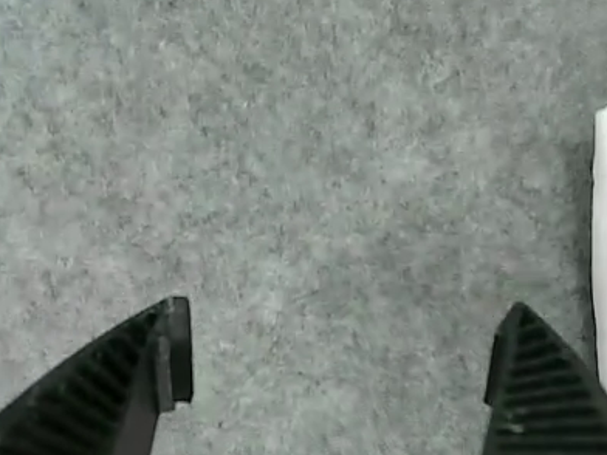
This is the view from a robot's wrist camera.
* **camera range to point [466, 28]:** 216 mm
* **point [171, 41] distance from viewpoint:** 210 mm
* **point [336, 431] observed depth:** 243 mm
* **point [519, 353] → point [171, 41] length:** 143 mm
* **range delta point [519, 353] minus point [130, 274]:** -113 mm
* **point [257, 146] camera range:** 219 mm
